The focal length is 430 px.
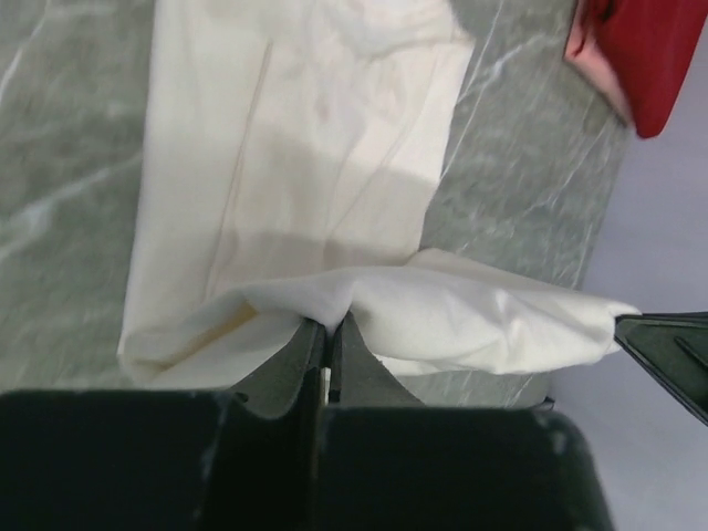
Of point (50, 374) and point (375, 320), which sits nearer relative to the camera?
point (375, 320)

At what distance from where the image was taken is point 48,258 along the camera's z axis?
221mm

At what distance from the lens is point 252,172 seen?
27.8 centimetres

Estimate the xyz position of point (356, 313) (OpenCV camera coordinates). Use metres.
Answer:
(0.002, 0.016, 0.155)

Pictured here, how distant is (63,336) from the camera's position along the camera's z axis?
0.776 ft

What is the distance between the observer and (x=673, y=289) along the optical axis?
61.9 centimetres

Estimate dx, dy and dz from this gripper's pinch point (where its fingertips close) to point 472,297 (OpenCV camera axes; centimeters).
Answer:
(6.0, -0.5, 4.6)

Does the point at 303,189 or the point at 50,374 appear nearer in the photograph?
the point at 50,374

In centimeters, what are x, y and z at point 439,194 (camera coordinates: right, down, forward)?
(8.1, -6.9, 40.2)

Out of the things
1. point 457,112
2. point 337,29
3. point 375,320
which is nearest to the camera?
point 375,320

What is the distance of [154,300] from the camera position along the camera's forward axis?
262mm

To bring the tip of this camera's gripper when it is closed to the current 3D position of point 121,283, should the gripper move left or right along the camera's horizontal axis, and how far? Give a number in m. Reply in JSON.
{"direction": "left", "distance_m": 0.127}

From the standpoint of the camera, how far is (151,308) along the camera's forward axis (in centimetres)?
26.3

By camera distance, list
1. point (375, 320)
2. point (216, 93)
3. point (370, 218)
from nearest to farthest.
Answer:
point (375, 320) < point (216, 93) < point (370, 218)

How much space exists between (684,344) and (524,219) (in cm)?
28.3

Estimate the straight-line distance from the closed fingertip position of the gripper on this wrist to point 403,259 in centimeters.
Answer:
25.2

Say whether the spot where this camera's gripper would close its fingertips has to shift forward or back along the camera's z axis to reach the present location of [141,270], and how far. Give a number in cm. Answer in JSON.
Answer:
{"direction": "forward", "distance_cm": 10.3}

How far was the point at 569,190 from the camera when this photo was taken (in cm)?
56.6

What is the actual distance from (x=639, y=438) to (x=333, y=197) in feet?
2.120

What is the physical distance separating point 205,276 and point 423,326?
0.164 meters

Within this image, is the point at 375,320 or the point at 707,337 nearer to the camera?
the point at 375,320

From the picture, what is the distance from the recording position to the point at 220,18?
9.40 inches

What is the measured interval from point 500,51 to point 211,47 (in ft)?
0.907

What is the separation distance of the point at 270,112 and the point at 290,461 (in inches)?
10.08

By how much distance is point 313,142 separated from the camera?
0.300 meters

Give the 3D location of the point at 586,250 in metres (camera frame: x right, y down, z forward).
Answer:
(0.360, -0.027, 0.660)

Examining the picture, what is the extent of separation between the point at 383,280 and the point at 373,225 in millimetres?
196
